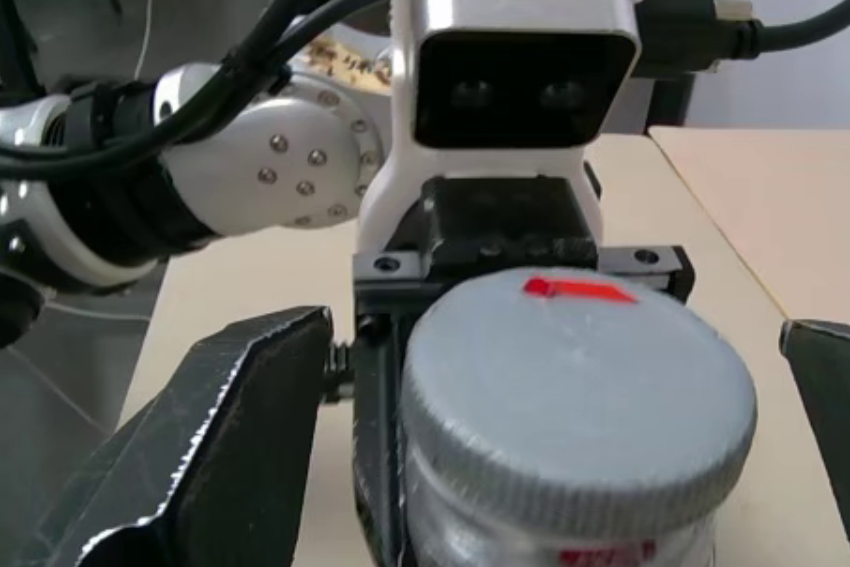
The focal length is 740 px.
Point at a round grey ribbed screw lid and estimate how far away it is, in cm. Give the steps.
Pixel: (582, 417)
Endpoints: (403, 377), (754, 430)
Apparent size = sqrt((754 - 403)^2 + (430 - 377)^2) = 355 px
Actual size: about 4.5 cm
Depth = focal length * actual size / apparent size = 740 * 4.5 / 355 = 9.4 cm
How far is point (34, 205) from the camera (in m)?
0.234
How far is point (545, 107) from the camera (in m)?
0.148
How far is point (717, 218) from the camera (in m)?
0.578
